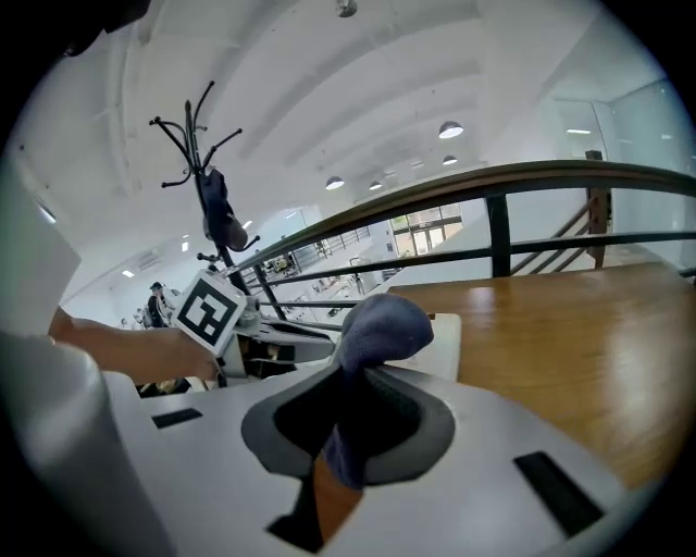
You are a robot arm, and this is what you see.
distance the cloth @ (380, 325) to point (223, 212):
62.3 centimeters
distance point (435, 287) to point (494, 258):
21.8 centimeters
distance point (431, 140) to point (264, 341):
725.1 centimeters
